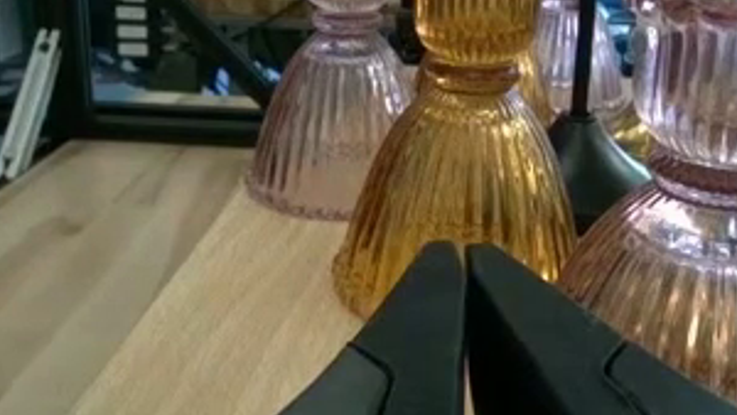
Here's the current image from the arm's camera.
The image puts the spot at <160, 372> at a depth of 18cm.
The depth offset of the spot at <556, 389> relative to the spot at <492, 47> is -11cm.
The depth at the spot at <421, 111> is 20cm.
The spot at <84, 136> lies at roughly 79cm from the camera.
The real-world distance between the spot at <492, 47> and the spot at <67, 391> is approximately 32cm.
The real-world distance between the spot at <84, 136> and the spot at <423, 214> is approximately 66cm.
